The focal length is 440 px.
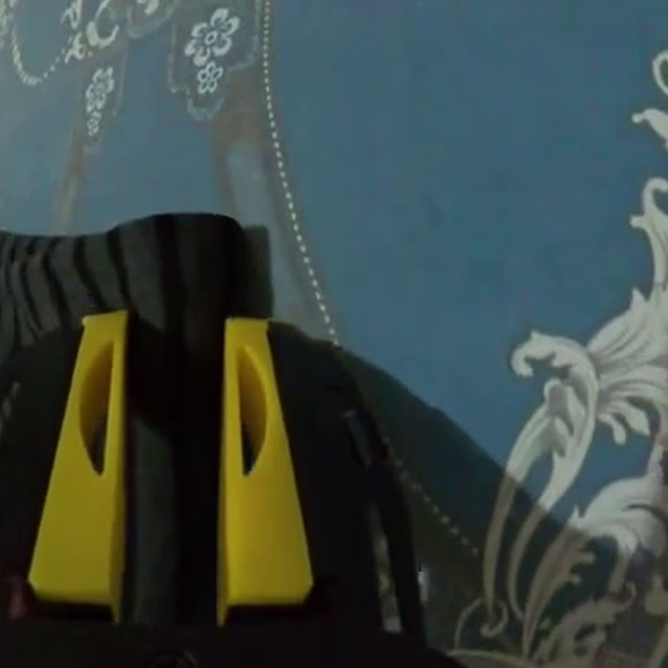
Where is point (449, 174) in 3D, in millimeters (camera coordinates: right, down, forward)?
(44, -55, 156)

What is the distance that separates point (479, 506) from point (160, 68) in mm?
281

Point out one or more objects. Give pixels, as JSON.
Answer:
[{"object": "pants", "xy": [40, 278]}]

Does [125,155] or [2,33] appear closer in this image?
[125,155]

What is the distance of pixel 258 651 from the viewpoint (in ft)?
0.158

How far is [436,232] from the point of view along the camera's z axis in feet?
0.518

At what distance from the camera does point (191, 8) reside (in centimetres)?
22.0

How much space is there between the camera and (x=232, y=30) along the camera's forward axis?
0.671 ft

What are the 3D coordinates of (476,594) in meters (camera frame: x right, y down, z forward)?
(0.056, 0.088, 0.143)

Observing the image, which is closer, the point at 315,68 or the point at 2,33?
the point at 315,68

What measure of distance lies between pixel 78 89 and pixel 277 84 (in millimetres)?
212

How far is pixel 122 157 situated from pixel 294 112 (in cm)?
13.2

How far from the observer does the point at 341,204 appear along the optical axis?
0.176m

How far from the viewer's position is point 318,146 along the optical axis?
181 mm

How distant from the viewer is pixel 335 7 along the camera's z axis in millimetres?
175

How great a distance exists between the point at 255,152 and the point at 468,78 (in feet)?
0.329

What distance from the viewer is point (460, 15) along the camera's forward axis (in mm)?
150

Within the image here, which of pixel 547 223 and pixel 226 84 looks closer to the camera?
pixel 547 223
